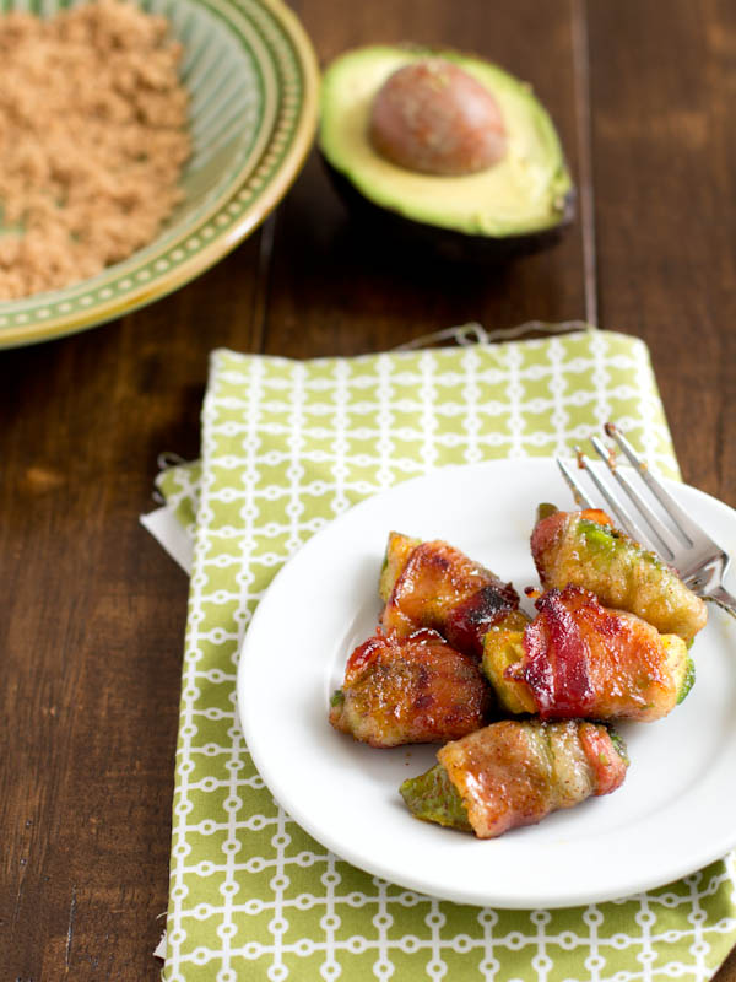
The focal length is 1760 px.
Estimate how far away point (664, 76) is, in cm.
76.8
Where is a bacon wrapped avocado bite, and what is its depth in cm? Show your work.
Location: (515, 776)
Edges: (405, 800), (623, 749)
Size in pixels = sqrt((623 - 405)**2 + (800 - 749)**2) = 224 px
Physical size ~ 6.1 cm
Distance from the camera = focal length * physical size / size in pixels = 1760 * 6.1 / 224 = 47.9 cm
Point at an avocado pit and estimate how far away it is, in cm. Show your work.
Location: (437, 120)
Edges: (373, 100), (506, 144)
Size in pixels = sqrt((506 - 373)**2 + (144 - 100)**2) = 140 px
Physical size ~ 5.2 cm
Distance from the camera = focal length * physical size / size in pixels = 1760 * 5.2 / 140 = 65.4 cm
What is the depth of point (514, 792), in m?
0.479
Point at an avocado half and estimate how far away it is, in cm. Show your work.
Location: (444, 200)
Edges: (322, 107), (569, 222)
Size in pixels = sqrt((569 - 322)**2 + (222 - 107)**2) = 272 px
Physical size ~ 10.2 cm
Distance from the camera = focal length * physical size / size in pixels = 1760 * 10.2 / 272 = 66.0 cm
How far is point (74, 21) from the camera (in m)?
0.716
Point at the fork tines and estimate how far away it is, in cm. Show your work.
Location: (640, 505)
Edges: (575, 447), (690, 546)
Size in pixels = sqrt((690 - 575)**2 + (546 - 447)**2) = 152 px
Physical size ~ 4.7 cm
Distance from the camera = focal length * physical size / size in pixels = 1760 * 4.7 / 152 = 54.4 cm
